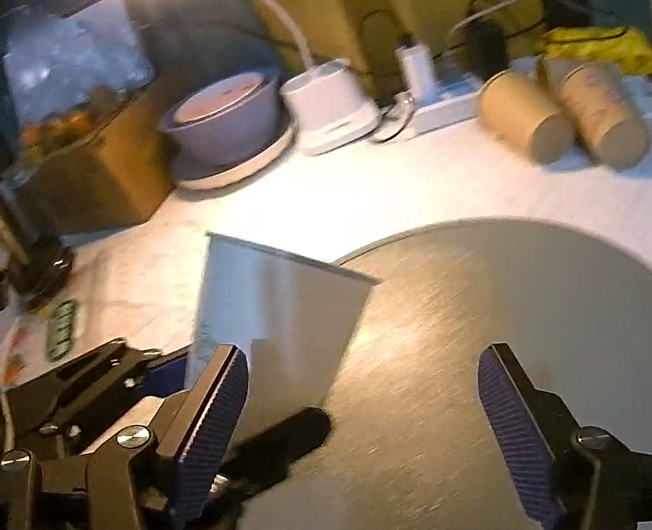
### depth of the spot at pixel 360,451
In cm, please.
Depth: 22.8 cm.

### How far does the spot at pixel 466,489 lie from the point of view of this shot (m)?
Roughly 0.190 m from the viewpoint.

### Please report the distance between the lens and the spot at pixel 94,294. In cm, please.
Roughly 44.6 cm from the viewpoint.

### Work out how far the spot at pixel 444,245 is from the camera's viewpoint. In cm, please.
The camera is 32.0 cm from the spot at pixel 444,245.

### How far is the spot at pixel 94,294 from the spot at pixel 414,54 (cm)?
I'd say 44.4 cm.

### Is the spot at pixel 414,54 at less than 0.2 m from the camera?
No.

